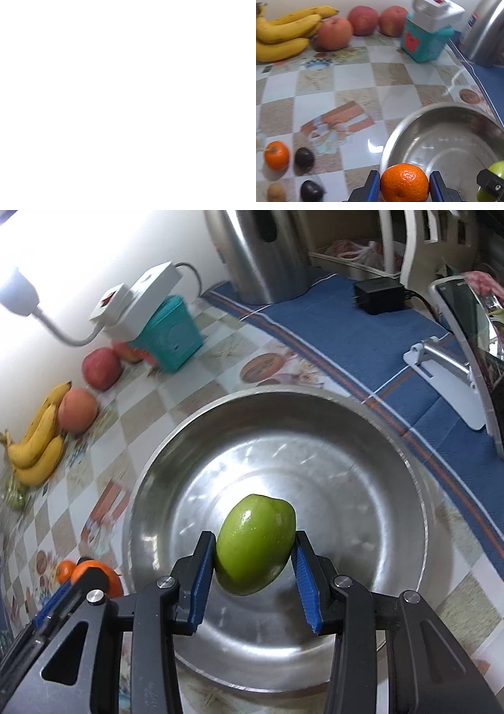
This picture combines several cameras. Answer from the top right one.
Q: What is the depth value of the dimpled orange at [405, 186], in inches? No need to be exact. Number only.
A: 4
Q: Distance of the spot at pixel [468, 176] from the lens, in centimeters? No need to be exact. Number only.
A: 18
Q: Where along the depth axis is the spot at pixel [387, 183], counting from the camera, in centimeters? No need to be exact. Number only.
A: 10
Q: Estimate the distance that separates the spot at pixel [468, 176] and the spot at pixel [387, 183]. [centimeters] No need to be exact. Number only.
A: 15
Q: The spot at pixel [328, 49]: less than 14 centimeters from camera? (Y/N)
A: N
